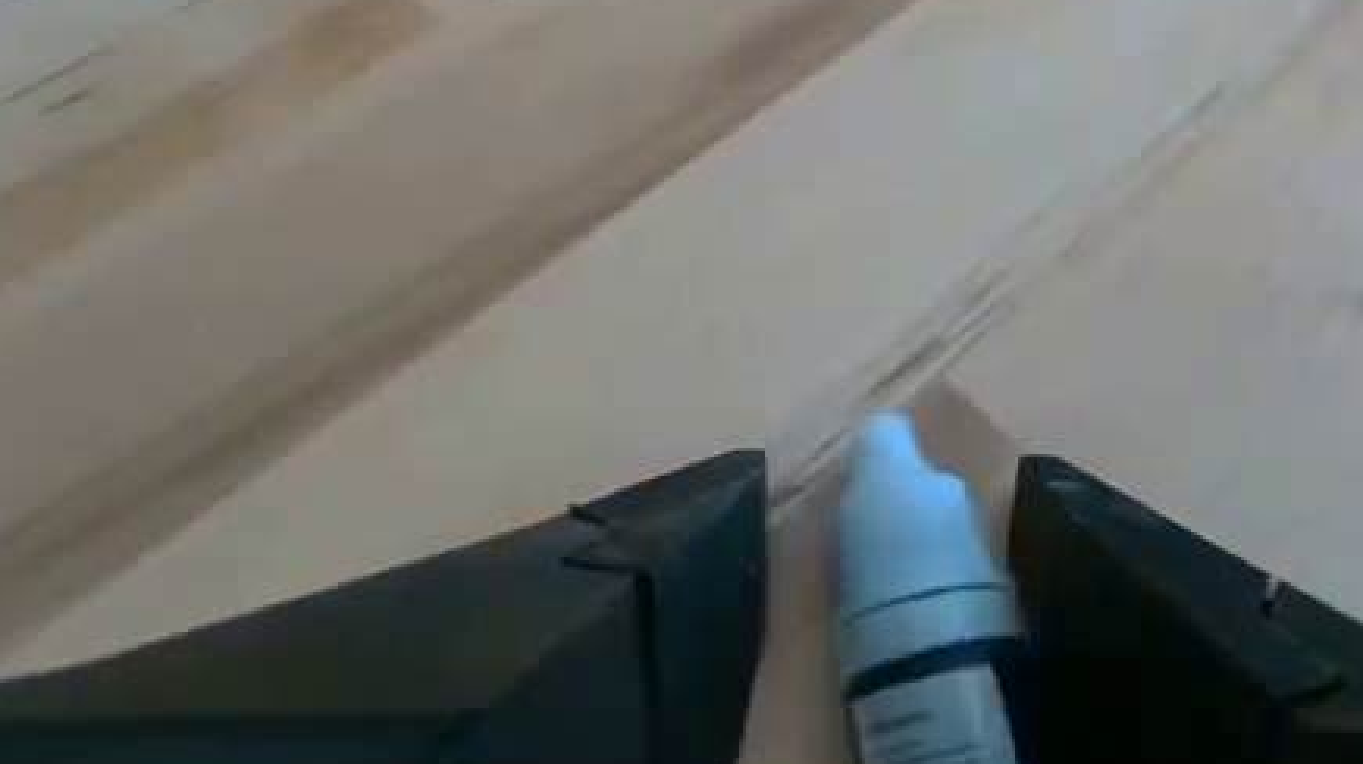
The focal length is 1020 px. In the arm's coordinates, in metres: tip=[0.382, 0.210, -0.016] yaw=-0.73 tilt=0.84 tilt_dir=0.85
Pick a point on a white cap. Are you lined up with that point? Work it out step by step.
White cap: pixel (919, 571)
Where the gripper would land if lowered straight down: (906, 494)
Offset right in the picture ≈ 0.000 m
Offset up in the picture ≈ -0.013 m
Picture right, in the arm's axes = (cos(yaw), sin(yaw)) = (cos(-0.73), sin(-0.73)) = (0.745, -0.667)
Picture up, in the arm's axes = (-sin(yaw), cos(yaw)) = (0.667, 0.745)
Move = offset right · picture right + offset up · picture up = 0.000 · (0.745, -0.667) + (-0.013) · (0.667, 0.745) = (-0.009, -0.010) m
Goal = tip + move = (0.382, 0.210) + (-0.009, -0.010) = (0.373, 0.200) m
Distance to move = √((-0.009)² + (-0.010)²) = 0.013 m
Lined up (within 0.02 m)? 0.013 < 0.02, so yes
